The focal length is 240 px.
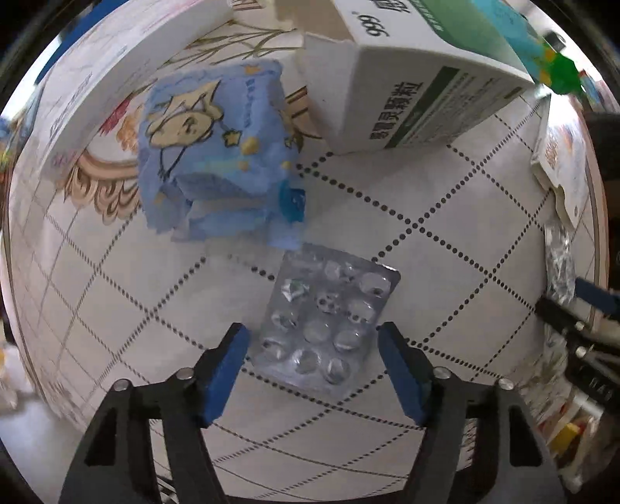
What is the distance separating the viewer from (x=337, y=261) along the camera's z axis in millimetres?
141

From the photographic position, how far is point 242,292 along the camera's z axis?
14.3 cm

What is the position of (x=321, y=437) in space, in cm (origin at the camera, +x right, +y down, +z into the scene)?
(0.7, 13.5, 15.2)

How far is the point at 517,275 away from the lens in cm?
14.2

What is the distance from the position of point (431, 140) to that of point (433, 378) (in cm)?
14.1

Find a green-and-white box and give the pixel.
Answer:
[422,85]

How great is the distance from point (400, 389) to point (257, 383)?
0.101 m

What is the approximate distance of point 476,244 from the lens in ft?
0.460

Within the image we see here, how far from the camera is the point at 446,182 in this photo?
13.7 centimetres

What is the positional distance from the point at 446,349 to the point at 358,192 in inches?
4.96

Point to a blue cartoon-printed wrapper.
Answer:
[217,155]

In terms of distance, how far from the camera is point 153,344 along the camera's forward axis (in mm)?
147

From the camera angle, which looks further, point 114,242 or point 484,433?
point 114,242

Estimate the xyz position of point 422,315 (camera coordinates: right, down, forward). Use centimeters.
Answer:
(7.3, 3.4, 14.4)

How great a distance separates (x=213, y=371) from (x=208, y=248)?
0.277 feet

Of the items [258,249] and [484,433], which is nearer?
[484,433]

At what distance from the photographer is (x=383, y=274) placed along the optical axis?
0.464ft

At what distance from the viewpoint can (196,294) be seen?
0.472 ft
